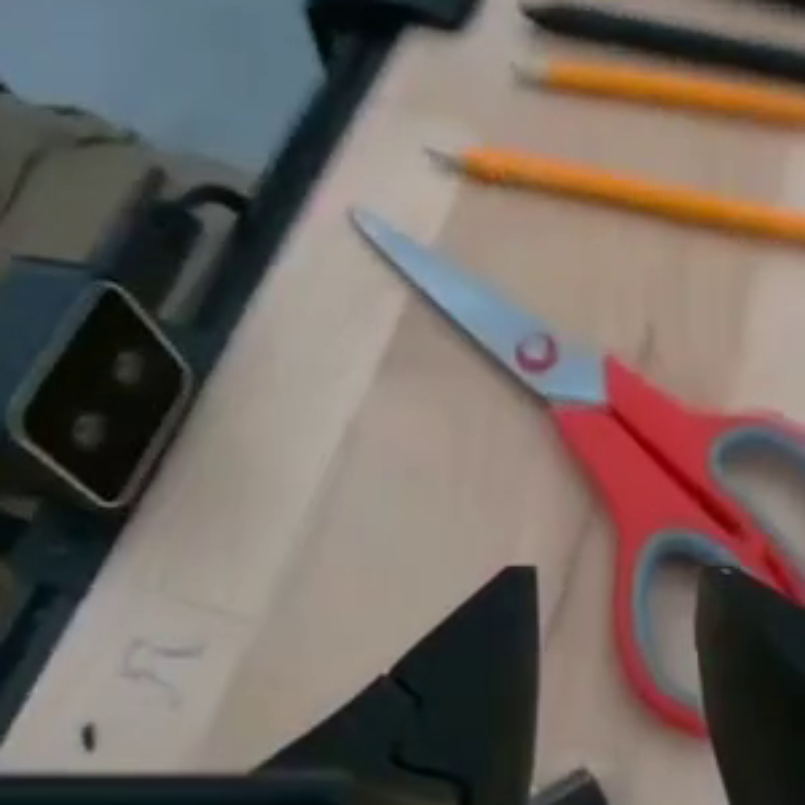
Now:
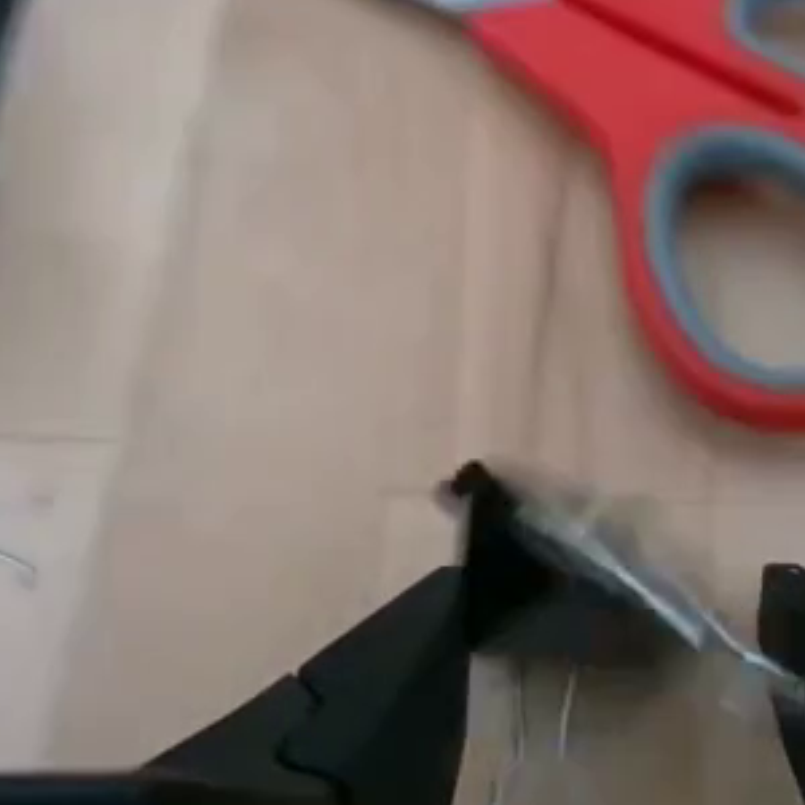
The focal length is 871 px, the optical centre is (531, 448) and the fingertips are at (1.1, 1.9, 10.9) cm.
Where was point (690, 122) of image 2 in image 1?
[672, 522]
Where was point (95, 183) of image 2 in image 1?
[280, 435]
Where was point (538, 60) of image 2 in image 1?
[588, 448]
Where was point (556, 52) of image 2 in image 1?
[600, 445]
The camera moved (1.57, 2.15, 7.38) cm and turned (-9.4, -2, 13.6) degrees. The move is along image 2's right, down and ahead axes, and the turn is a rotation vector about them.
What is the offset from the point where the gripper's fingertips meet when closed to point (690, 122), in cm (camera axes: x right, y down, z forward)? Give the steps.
In image 1: (672, 522)
Lens distortion: small
With the camera's turn undone = (672, 522) rotated by (9.4, 2, -13.6) degrees = (700, 341)
Disparity in y = 341 − 122 = 219 px
Pixels from centre = 341 − 448 = -107 px
Depth = (focal length × move down − pixels from centre × move ahead) / disparity = (871 × 2.15 − (-107) × 7.38) / 219 = (1872.65 − (-789.66)) / 219 = 2662.31 / 219 = 12.2 cm
Right of the camera = (x − centre x) × depth / focal length = (690 − 531) × 12.2 / 871 = 2.2 cm
Down from the camera = (y − centre y) × depth / focal length = (122 − 448) × 12.2 / 871 = -4.6 cm
From the fingertips = (right, down, depth) − fingertips = (2.2, -4.6, 12.2) − (1.1, 1.9, 10.9) = (1.1, -6.5, 1.3) cm
Would closing now pinch that exact spot? no
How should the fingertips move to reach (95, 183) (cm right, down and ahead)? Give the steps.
In image 1: (280, 435)
Lens distortion: small
With the camera's turn undone = (280, 435) rotated by (9.4, 2, -13.6) degrees = (297, 349)
Disparity in x = 297 − 95 = 202 px
Pixels from centre = 297 − 531 = -234 px
Depth = (focal length × move right − pixels from centre × move ahead) / disparity = (871 × 1.57 − (-234) × 7.38) / 202 = (1367.47 − (-1726.92)) / 202 = 3094.39 / 202 = 15.3 cm
Right of the camera = (x − centre x) × depth / focal length = (95 − 531) × 15.3 / 871 = -7.7 cm
Down from the camera = (y − centre y) × depth / focal length = (183 − 448) × 15.3 / 871 = -4.7 cm
From the fingertips = (right, down, depth) − fingertips = (-7.7, -4.7, 15.3) − (1.1, 1.9, 10.9) = (-8.8, -6.6, 4.4) cm
Would closing now pinch that exact spot? no
